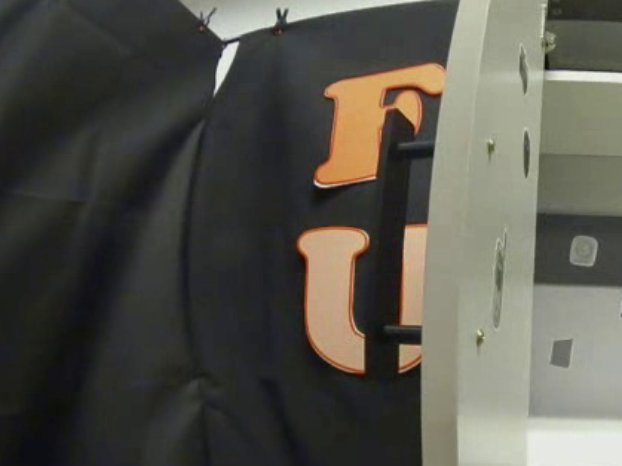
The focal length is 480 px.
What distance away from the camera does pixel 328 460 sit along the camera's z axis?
3.278 feet

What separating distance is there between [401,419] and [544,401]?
41.8 centimetres

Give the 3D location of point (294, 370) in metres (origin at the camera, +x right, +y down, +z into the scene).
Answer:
(-0.050, 0.349, 1.077)

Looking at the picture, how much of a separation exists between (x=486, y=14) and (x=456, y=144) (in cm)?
7.9

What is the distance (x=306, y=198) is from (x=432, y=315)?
3.269 ft

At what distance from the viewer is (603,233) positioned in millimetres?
575

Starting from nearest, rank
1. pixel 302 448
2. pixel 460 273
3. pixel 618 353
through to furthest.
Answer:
pixel 460 273 < pixel 618 353 < pixel 302 448

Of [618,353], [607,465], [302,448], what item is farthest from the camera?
[302,448]

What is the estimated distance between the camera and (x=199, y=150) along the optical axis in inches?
53.96

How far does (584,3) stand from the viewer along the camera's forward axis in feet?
1.67

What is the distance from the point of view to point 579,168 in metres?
0.61

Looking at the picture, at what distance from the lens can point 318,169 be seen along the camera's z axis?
115.5 cm

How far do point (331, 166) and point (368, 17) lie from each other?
550mm

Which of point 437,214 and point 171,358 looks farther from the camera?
point 171,358

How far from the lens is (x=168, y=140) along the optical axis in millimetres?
1288

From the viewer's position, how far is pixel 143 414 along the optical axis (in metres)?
1.04

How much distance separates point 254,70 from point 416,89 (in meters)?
0.57

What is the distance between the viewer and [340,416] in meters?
1.00

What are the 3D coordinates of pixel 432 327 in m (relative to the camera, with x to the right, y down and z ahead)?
(0.043, 0.038, 0.162)

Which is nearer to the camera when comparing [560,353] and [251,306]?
[560,353]

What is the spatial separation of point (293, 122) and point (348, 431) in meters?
0.86

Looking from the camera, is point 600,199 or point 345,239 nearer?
point 600,199

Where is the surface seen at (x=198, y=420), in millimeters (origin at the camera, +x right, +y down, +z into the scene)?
(-327, 492, 1121)
